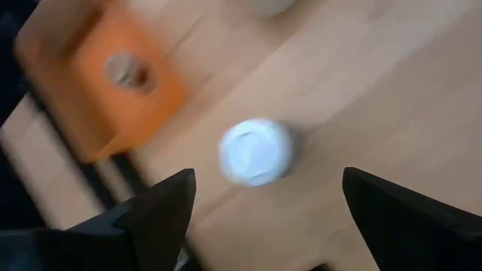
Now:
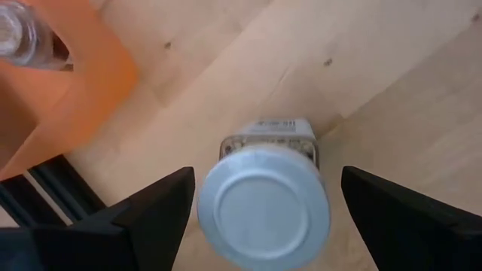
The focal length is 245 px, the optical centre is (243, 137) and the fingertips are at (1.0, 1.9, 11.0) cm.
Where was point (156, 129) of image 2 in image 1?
[193, 133]
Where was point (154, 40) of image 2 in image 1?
[199, 73]
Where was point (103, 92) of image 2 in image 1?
[164, 105]
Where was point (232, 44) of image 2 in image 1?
[249, 78]
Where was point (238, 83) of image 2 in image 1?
[251, 103]
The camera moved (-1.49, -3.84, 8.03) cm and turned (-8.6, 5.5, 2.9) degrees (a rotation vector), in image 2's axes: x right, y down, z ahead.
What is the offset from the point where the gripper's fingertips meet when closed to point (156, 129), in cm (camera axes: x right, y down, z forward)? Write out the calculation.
Same point in image 1: (193, 133)
Lens distortion: small
With the camera's turn undone = (193, 133) rotated by (8.6, -5.5, -2.9) degrees = (166, 99)
Shift in y = 99 - 129 = -30 px
Pixels from centre = 99 - 137 = -38 px
Depth = (focal length · move down - pixels from centre · move ahead) / shift = (245 · (-3.84) - (-38) · 8.03) / (-30) = (-940.8 - (-305.14)) / (-30) = -635.66 / (-30) = 21.2 cm
Right of the camera = (x - centre x) · depth / focal length = (156 - 243) · 21.2 / 245 = -7.5 cm
Down from the camera = (y - centre y) · depth / focal length = (129 - 137) · 21.2 / 245 = -0.7 cm
From the fingertips = (right, down, depth) - fingertips = (-7.5, -0.7, 21.2) - (1.0, 1.9, 11.0) = (-8.5, -2.6, 10.2) cm
Between the fingers? no
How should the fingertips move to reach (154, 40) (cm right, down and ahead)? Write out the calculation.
Same point in image 1: (199, 73)
Lens distortion: small, but the parallax is too slight for a reliable depth
Estimated depth ≈ 18.7 cm
Right of the camera = (x - centre x) · depth / focal length = (154 - 243) · 18.7 / 245 = -6.8 cm
Down from the camera = (y - centre y) · depth / focal length = (40 - 137) · 18.7 / 245 = -7.4 cm
From the fingertips = (right, down, depth) - fingertips = (-6.8, -7.4, 18.7) - (1.0, 1.9, 11.0) = (-7.8, -9.3, 7.7) cm
Between the fingers? no
